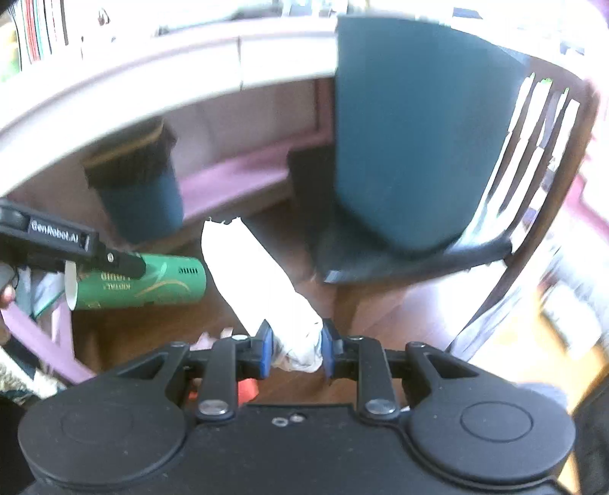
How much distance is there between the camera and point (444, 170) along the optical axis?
0.270 m

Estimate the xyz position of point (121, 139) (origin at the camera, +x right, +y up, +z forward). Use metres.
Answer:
(-0.424, 0.287, 0.522)

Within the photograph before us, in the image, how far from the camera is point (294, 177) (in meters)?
0.547

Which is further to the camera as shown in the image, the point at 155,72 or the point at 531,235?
the point at 531,235

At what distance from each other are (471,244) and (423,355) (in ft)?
1.361

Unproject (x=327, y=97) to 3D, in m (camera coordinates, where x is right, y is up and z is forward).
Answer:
(0.110, 0.674, 1.017)

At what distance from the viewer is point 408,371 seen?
81mm

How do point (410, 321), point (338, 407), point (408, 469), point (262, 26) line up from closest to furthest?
point (408, 469) → point (338, 407) → point (262, 26) → point (410, 321)

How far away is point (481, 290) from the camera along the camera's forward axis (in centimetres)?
88.3

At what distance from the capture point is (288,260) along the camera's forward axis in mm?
1017

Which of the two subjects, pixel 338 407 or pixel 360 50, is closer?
pixel 338 407

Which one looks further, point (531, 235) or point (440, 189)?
point (531, 235)

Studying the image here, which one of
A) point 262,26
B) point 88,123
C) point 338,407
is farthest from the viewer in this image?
point 262,26

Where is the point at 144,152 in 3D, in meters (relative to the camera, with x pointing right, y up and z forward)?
(-0.361, 0.251, 0.543)

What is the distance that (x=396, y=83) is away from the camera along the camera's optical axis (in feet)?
0.779

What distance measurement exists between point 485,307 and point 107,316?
3.862 feet

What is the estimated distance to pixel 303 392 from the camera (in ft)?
2.255

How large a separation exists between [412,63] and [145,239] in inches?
29.93

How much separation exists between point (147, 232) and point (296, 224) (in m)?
0.617

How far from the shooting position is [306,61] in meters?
0.361

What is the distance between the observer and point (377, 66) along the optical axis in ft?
0.800

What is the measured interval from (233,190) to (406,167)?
2.304 feet

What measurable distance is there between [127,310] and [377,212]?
92.1 cm
